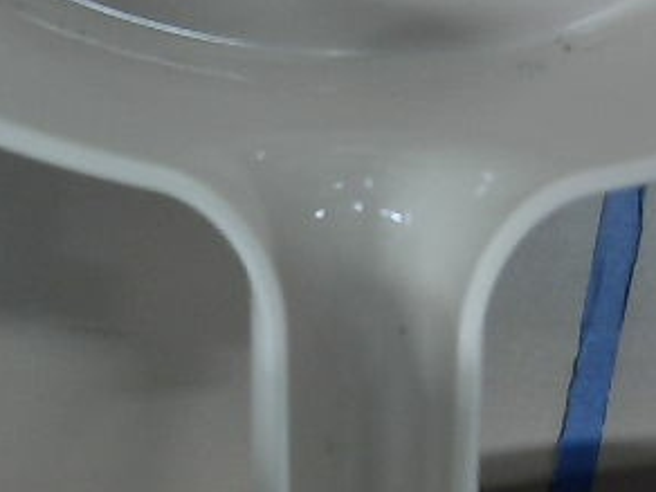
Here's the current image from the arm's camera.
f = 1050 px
Straight-line distance, the point at (70, 430) to the point at (531, 401) (cm)? A rough figure will do. 11
Which is nearest the camera out of the point at (531, 401) and the point at (151, 133)? point at (151, 133)
Report the depth value at the point at (569, 308). I need it in cm. A rough figure will do. 24
Ranking the point at (232, 333) and the point at (68, 129) by distance from the camera, which comes out farther? point at (232, 333)
I want to know how far the point at (432, 239) is from the camera. I need it in cm. A rough figure will do. 15
In the actual world, the point at (68, 129) is how far from the point at (432, 239) (cm)? A rough figure will do. 5
